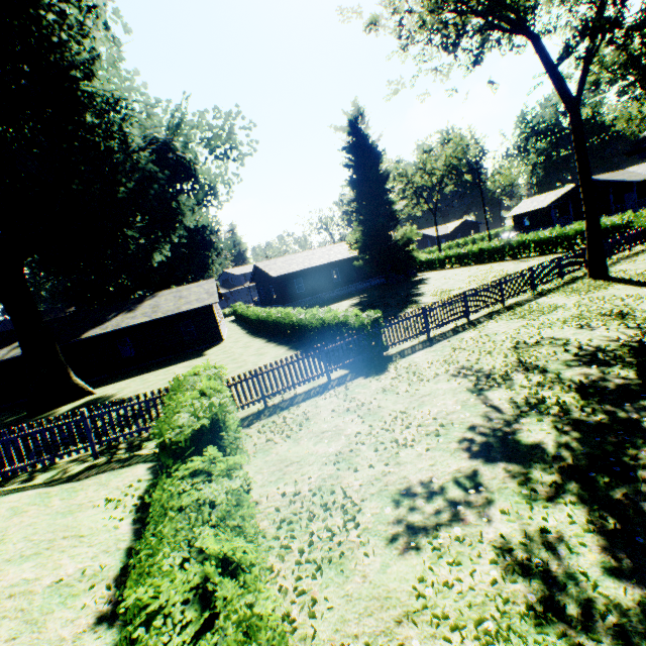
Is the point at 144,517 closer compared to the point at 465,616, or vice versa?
the point at 465,616

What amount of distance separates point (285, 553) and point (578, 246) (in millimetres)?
33244

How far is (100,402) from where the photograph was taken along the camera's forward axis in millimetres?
18297

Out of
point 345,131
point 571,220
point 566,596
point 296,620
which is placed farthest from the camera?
point 571,220

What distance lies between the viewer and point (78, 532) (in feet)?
19.0

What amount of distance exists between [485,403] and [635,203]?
176 ft

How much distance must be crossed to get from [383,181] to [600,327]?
3156 centimetres

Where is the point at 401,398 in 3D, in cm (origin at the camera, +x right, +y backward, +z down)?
(221, -912, 212)

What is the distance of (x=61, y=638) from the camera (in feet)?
12.8

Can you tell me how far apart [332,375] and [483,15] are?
20.3 meters

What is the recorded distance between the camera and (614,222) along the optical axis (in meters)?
24.9

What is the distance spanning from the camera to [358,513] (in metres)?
5.41

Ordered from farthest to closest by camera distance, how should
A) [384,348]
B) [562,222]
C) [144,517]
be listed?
[562,222] > [384,348] > [144,517]

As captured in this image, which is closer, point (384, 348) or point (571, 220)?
point (384, 348)

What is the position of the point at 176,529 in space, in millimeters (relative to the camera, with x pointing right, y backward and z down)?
(-1672, -3678, 2350)

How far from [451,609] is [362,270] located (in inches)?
1464

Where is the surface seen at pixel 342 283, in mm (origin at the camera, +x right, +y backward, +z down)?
(2476, -40625, -5015)

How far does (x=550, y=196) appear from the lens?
57594 millimetres

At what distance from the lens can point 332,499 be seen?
5.90 meters

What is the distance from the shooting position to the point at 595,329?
10.3 m

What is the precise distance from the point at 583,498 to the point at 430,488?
83.1 inches

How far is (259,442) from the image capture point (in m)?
8.73

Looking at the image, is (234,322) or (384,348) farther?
(234,322)
